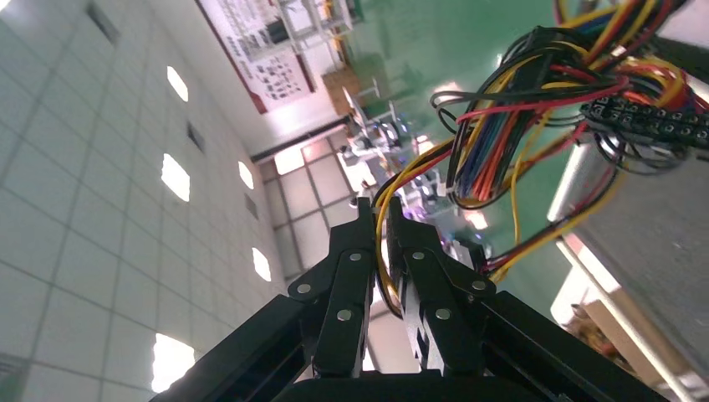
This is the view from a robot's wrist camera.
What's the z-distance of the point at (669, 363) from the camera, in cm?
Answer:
99.5 centimeters
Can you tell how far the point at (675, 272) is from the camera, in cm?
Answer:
90.1 centimeters
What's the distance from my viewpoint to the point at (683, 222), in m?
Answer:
0.823 meters
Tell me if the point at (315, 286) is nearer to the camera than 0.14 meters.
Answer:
Yes
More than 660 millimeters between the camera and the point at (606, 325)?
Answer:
Yes
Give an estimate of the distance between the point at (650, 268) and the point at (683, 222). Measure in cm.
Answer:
21.4 centimeters
